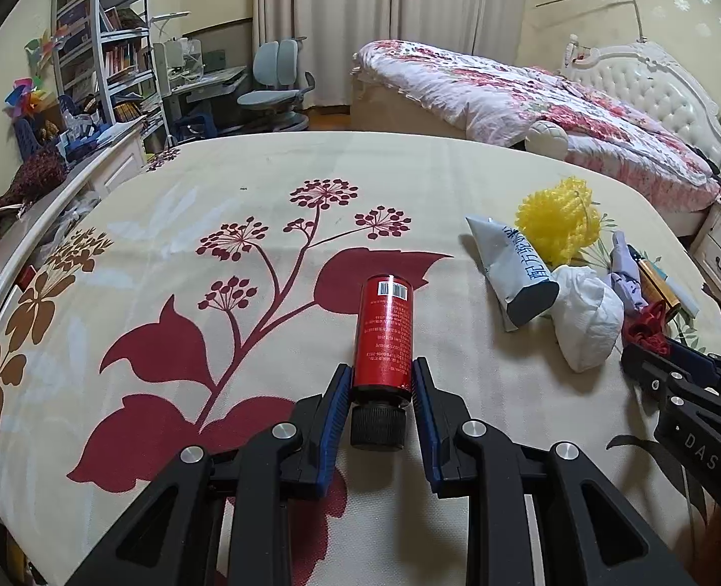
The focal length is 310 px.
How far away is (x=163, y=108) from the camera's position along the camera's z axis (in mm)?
1305

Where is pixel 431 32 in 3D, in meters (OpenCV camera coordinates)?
(0.588, -2.338, 1.983)

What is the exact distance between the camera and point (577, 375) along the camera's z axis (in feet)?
0.427

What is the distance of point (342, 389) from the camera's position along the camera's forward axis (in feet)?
0.332

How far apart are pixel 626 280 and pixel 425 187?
0.182 meters

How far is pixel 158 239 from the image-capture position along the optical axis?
21.5 cm

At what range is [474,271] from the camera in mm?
183

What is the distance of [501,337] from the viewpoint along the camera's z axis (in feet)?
0.491

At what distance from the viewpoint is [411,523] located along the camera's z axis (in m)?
0.093

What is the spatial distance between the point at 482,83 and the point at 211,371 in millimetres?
938

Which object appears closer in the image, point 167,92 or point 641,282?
point 641,282

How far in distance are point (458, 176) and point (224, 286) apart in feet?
0.745

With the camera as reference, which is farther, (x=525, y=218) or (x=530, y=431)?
(x=525, y=218)

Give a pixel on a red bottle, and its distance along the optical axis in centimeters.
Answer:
(384,329), 11.4 centimeters

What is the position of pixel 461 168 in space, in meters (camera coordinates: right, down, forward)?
(0.102, -0.127, 0.286)

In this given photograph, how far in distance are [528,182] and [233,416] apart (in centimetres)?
32.4

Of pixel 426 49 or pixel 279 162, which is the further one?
pixel 426 49

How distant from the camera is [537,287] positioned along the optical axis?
0.130 meters
